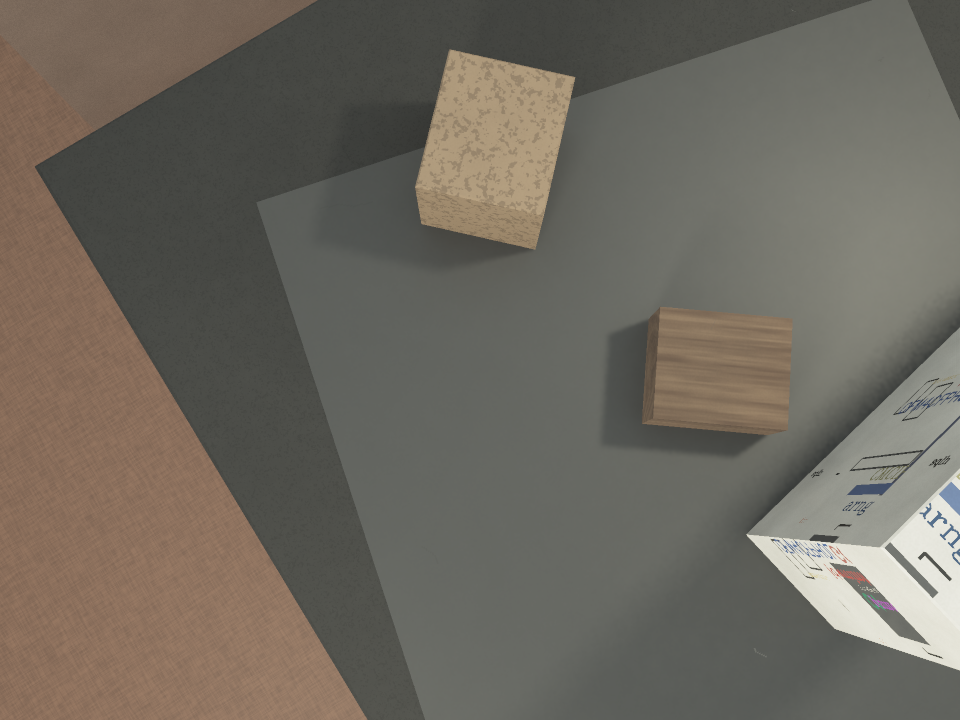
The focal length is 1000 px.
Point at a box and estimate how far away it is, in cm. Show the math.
Location: (492, 148)
Endpoints: (472, 234), (510, 63)
Size in pixels = sqrt((510 - 472)^2 + (234 - 63)^2) = 175 px
Real size ≈ 8.4 cm
Distance from the camera = focal length * real size / size in pixels = 1000 * 8.4 / 175 = 48.0 cm
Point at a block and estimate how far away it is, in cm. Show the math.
Location: (717, 371)
Endpoints: (646, 364), (789, 377)
Size in pixels = sqrt((789 - 646)^2 + (377 - 364)^2) = 144 px
Real size ≈ 6.6 cm
Distance from the camera = focal length * real size / size in pixels = 1000 * 6.6 / 144 = 45.8 cm
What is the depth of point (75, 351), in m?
1.426
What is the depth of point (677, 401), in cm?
46.3
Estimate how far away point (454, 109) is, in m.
0.452
